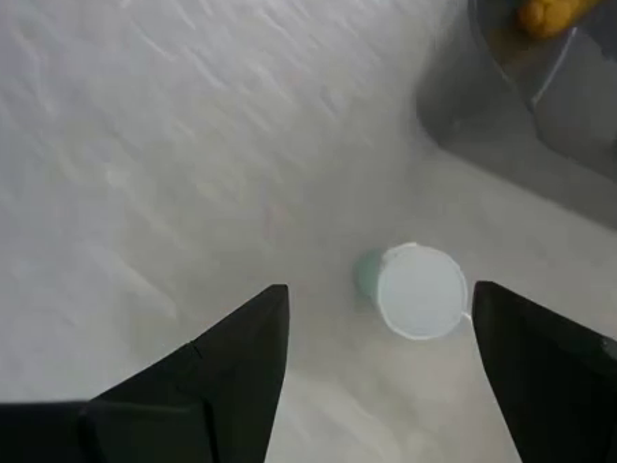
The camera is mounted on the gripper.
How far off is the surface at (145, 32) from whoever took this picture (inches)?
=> 7.3 in.
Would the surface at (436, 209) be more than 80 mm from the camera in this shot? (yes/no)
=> Yes.
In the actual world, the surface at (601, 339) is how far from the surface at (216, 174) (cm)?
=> 14.9 cm.
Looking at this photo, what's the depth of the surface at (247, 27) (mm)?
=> 187 mm.
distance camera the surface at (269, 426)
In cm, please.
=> 8.8 cm.
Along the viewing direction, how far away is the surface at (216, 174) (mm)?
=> 184 mm.
